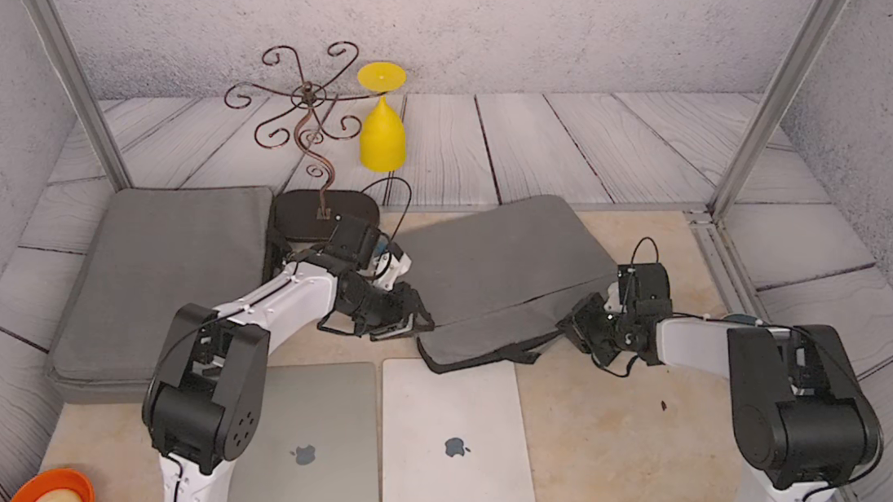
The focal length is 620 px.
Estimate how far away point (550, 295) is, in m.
1.048
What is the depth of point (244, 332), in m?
0.576
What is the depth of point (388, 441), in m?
0.908
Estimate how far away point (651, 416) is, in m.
0.945
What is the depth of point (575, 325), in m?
0.927
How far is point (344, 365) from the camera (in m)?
1.013
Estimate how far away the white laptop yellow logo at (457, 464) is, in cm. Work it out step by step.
Edges: (382, 464), (532, 464)
Physical span ≈ 21.5 cm
Span in the image = 532 - 382 = 150 px
Distance from the camera = focal length * physical span / span in the image = 620 * 21.5 / 150 = 88.9 cm
